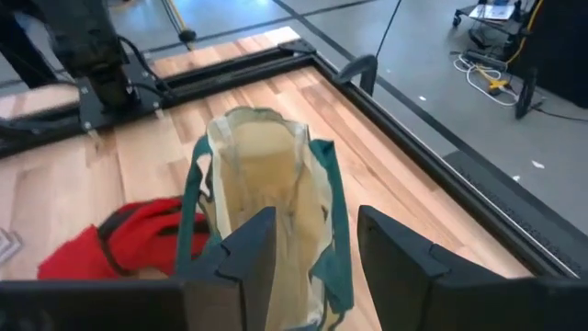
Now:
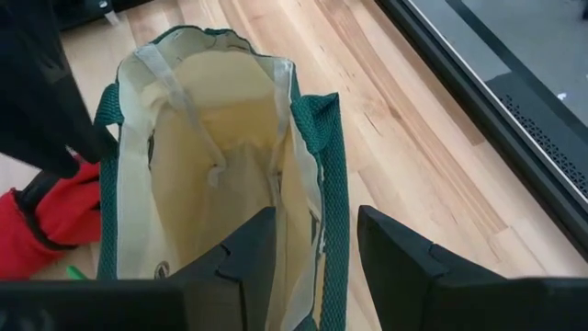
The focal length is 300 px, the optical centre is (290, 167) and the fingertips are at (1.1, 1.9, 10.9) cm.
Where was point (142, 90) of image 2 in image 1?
[218, 142]
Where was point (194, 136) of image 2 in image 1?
[234, 182]
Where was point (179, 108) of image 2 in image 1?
[229, 158]
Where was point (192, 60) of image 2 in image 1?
[244, 127]
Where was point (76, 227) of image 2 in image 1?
[139, 252]
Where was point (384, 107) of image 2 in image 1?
[364, 168]
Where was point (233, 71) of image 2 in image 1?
[266, 134]
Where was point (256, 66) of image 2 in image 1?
[283, 128]
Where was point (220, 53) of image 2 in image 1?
[260, 123]
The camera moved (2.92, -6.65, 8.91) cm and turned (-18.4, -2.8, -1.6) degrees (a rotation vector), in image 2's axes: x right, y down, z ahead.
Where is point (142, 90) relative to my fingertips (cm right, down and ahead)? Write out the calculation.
Match in image 1: (218, 142)
Lens distortion: small
Corrected for the turn = (218, 142) rotated by (18.4, 2.8, 1.6) degrees = (230, 37)
Shift in x = 230 − 142 = 88 px
Pixels from centre = 230 − 290 = -60 px
Depth = (focal length × move right − pixels from centre × move ahead) / shift = (300 × 2.92 − (-60) × 8.91) / 88 = (876 − (-534.6)) / 88 = 1410.6 / 88 = 16.0 cm
Right of the camera = (x − centre x) × depth / focal length = (142 − 290) × 16.0 / 300 = -7.9 cm
Down from the camera = (y − centre y) × depth / focal length = (90 − 167) × 16.0 / 300 = -4.1 cm
From the fingertips = (right, down, depth) − fingertips = (-7.9, -4.1, 16.0) − (1.1, 1.9, 10.9) = (-9.0, -6.0, 5.1) cm
Between the fingers? no
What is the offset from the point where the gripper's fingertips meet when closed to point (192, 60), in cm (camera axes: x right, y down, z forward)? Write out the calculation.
Match in image 1: (244, 127)
Lens distortion: small
Corrected for the turn = (244, 127) rotated by (18.4, 2.8, 1.6) degrees = (258, 20)
Shift in x = 258 − 192 = 66 px
Pixels from centre = 258 − 290 = -32 px
Depth = (focal length × move right − pixels from centre × move ahead) / shift = (300 × 2.92 − (-32) × 8.91) / 66 = (876 − (-285.12)) / 66 = 1161.12 / 66 = 17.6 cm
Right of the camera = (x − centre x) × depth / focal length = (192 − 290) × 17.6 / 300 = -5.7 cm
Down from the camera = (y − centre y) × depth / focal length = (60 − 167) × 17.6 / 300 = -6.3 cm
From the fingertips = (right, down, depth) − fingertips = (-5.7, -6.3, 17.6) − (1.1, 1.9, 10.9) = (-6.8, -8.2, 6.7) cm
Between the fingers? no
